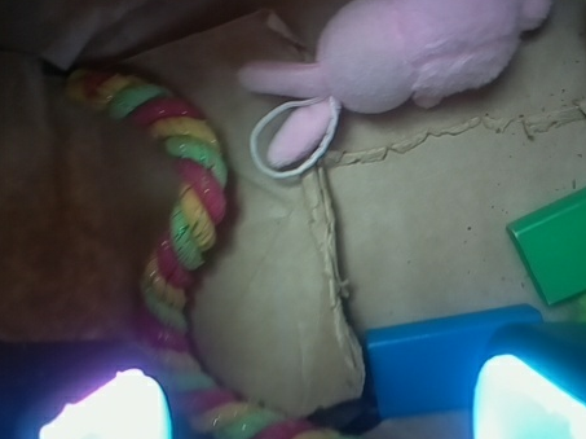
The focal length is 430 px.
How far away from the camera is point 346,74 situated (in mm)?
133

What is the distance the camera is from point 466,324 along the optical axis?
149 mm

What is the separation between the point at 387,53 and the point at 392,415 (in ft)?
0.410

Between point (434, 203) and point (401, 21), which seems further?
point (434, 203)

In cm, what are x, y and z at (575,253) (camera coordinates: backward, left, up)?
(-13.7, -9.4, -1.1)

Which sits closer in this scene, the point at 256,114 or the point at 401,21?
the point at 401,21

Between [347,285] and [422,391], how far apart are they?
0.153 feet

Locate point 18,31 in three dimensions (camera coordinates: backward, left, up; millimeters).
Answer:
(-134, 90, 61)

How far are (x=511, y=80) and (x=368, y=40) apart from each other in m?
0.062

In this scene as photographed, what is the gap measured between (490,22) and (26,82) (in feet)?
0.505

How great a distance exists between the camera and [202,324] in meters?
0.176

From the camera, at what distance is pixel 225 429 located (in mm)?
152

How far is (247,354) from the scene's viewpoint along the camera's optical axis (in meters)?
0.171

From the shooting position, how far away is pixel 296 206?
0.547 ft

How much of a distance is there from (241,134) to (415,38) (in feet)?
0.245

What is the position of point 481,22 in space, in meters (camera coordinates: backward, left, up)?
(-0.121, -0.056, 0.058)

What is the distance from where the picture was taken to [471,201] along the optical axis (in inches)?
6.15

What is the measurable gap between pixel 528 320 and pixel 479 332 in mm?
17

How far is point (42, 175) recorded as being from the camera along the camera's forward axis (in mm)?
154

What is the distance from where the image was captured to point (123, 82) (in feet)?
0.529
